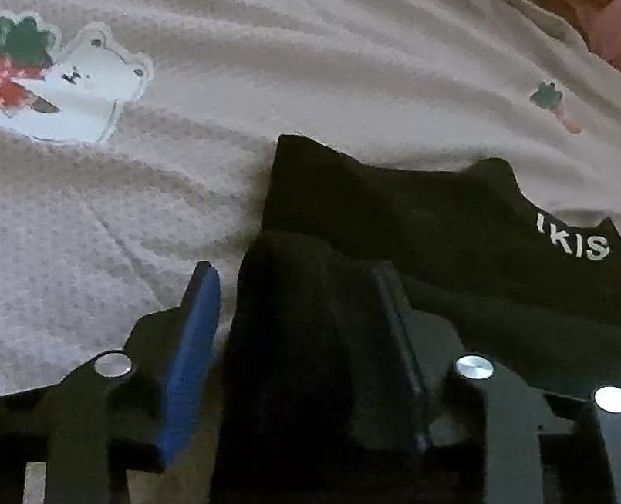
the spot at pixel (595, 198) distance to camera: 344 mm
measured depth of the spot at pixel (113, 115): 189 mm
the spot at pixel (136, 421) camera distance: 73 mm
nearer to lens (the spot at pixel (198, 326) / the spot at pixel (471, 419)): The spot at pixel (471, 419)
the spot at pixel (518, 257) z-depth: 259 mm
the spot at pixel (559, 244) range from camera: 285 mm
